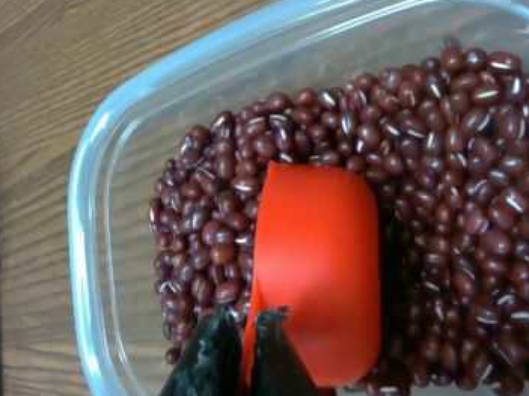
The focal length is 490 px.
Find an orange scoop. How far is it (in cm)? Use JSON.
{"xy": [315, 235], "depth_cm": 12.0}
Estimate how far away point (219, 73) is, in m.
0.14
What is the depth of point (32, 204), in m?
0.30
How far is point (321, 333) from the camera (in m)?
0.12
